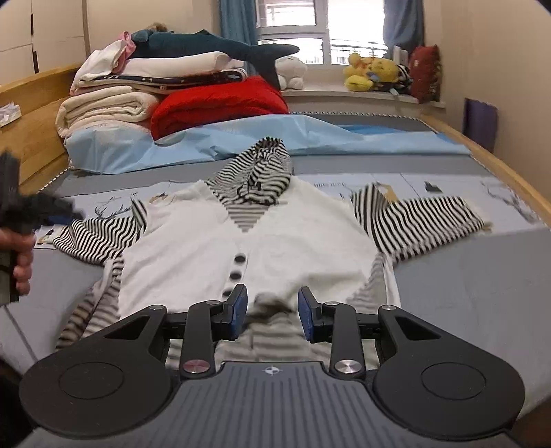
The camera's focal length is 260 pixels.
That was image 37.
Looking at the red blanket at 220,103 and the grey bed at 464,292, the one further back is the red blanket.
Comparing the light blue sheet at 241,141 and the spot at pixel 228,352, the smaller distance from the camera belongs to the spot at pixel 228,352.
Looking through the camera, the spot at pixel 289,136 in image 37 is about 34 inches away.
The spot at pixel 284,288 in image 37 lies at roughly 14 inches from the camera.
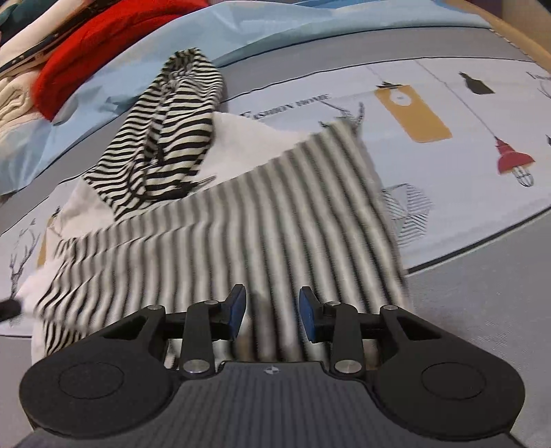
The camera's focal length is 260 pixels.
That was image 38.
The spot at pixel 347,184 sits 7 inches from the camera.
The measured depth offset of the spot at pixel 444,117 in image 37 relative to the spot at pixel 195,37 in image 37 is 12 inches.
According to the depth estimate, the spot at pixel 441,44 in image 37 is 38 inches from the camera.
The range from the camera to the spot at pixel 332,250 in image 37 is 18 inches.
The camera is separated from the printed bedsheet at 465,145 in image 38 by 9 inches.
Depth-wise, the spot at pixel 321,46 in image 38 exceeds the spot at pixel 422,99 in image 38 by 5 inches.
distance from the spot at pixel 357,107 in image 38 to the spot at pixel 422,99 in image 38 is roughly 4 inches
